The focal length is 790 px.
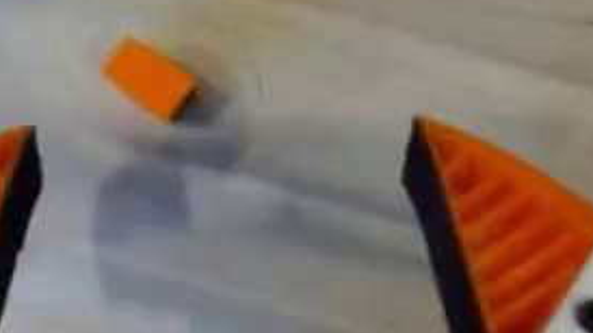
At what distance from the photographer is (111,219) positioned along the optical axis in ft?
1.23

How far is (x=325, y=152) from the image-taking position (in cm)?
38.5

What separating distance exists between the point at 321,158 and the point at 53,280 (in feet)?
0.46

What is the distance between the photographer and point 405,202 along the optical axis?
391 mm

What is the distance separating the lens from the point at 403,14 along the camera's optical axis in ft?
1.27

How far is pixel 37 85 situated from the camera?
0.37 meters

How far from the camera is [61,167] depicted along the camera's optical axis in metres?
0.37

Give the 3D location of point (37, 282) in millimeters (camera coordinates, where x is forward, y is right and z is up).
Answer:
(371, -123, -55)

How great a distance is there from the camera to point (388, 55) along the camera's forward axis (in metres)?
0.39

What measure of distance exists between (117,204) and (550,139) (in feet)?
0.69

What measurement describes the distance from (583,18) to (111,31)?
229 millimetres

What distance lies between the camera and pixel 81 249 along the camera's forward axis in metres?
0.37

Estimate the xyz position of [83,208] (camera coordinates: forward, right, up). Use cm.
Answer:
(37.2, -10.2, -2.0)

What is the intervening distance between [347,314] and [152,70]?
161 mm

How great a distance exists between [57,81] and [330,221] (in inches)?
5.79

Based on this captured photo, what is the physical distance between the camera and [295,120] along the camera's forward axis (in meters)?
0.38

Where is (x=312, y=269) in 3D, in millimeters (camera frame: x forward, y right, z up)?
(387, 7, -49)
